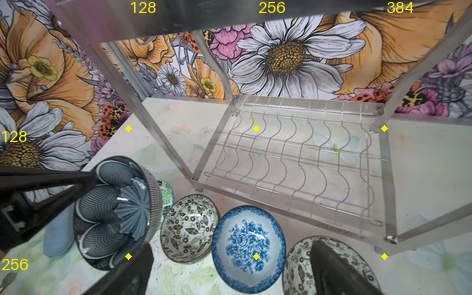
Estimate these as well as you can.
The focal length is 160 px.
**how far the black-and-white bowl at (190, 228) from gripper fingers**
Looks like 29.2 centimetres.

